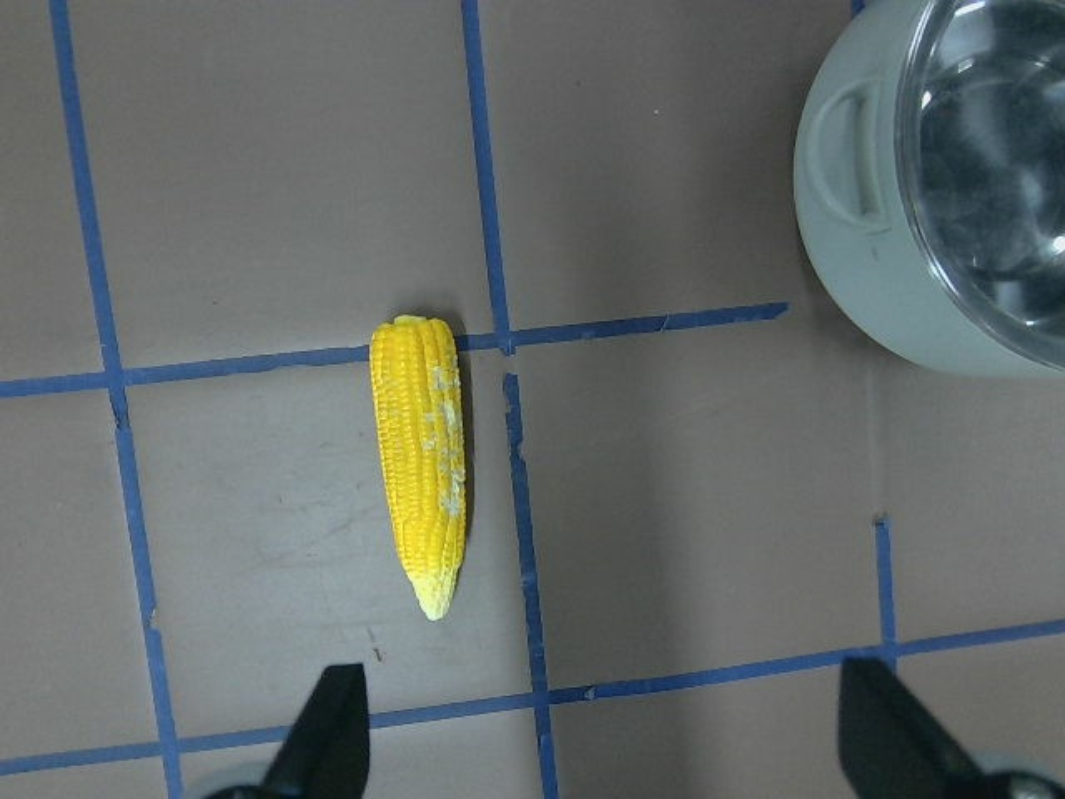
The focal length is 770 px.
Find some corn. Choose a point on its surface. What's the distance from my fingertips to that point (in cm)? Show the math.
Where the fingertips would meet: pixel (596, 678), depth ≈ 16.0 cm
Corn: pixel (411, 350), depth ≈ 44.7 cm
Forward = object depth - fingertip depth = 44.7 - 16.0 = 28.7 cm
Right of the fingertips ≈ -8.6 cm
Down from the fingertips ≈ -8.6 cm
Straight-line distance = √(forward² + right² + down²) = √(28.7² + (-8.6)² + (-8.6)²) = 31.2 cm
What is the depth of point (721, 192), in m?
0.49
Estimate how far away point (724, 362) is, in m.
0.51
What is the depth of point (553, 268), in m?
0.49
